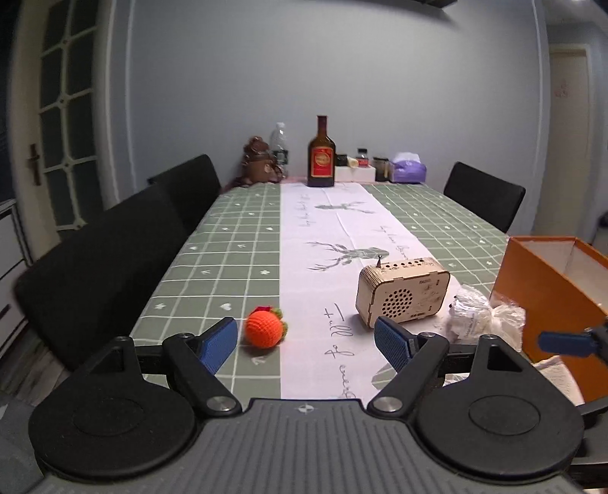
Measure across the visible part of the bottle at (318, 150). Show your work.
True size ≈ 9.2 cm
Opposite edges: (308, 150), (335, 151)
Apparent size = √((335 - 308)² + (151 - 150)²) = 27 px
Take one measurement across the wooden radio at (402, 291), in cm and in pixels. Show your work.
True size ≈ 7.8 cm
Opposite edges: (402, 260), (403, 322)
Apparent size = √((403 - 402)² + (322 - 260)²) = 62 px
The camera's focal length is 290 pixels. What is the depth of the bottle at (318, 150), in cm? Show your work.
Distance from the camera = focal length · true size / apparent size = 290 · 9.2 / 27 = 98.8 cm
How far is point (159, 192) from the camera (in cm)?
51.6
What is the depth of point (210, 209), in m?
0.766
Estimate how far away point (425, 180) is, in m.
1.076
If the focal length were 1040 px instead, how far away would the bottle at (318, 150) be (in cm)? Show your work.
Distance from the camera = focal length · true size / apparent size = 1040 · 9.2 / 27 = 354.4 cm
